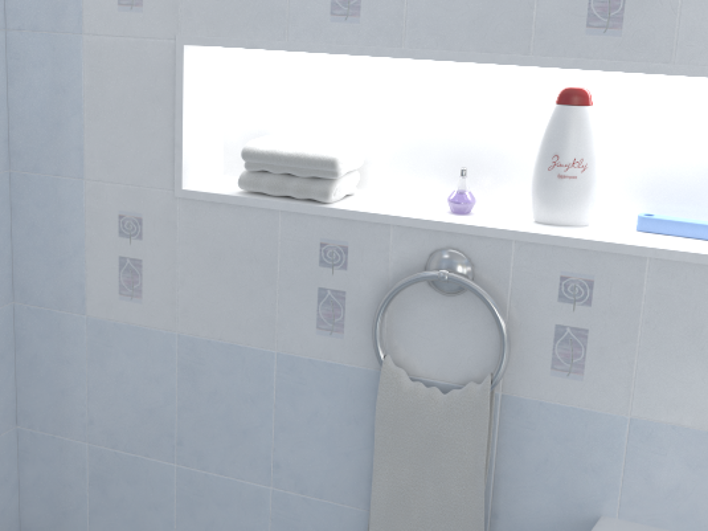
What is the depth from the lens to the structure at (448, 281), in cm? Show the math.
Edges: (436, 250), (494, 390)
True span across the view ~ 30.9 cm
Apparent span = sqrt((494 - 436)**2 + (390 - 250)**2) = 152 px
Focal length ~ 1170 px
Distance from the camera = focal length * true span / apparent span = 1170 * 30.9 / 152 = 237.8 cm
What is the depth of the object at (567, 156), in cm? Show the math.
Edges: (573, 87), (558, 225)
True span across the view ~ 27.5 cm
Apparent span = sqrt((573 - 558)**2 + (225 - 87)**2) = 139 px
Distance from the camera = focal length * true span / apparent span = 1170 * 27.5 / 139 = 231.5 cm
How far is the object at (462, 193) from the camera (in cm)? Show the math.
Edges: (467, 171), (450, 210)
True span across the view ~ 8.7 cm
Apparent span = sqrt((467 - 450)**2 + (210 - 171)**2) = 43 px
Distance from the camera = focal length * true span / apparent span = 1170 * 8.7 / 43 = 236.7 cm
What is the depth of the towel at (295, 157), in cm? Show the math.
Edges: (241, 151), (363, 161)
True span across the view ~ 26.9 cm
Apparent span = sqrt((363 - 241)**2 + (161 - 151)**2) = 122 px
Distance from the camera = focal length * true span / apparent span = 1170 * 26.9 / 122 = 258.0 cm
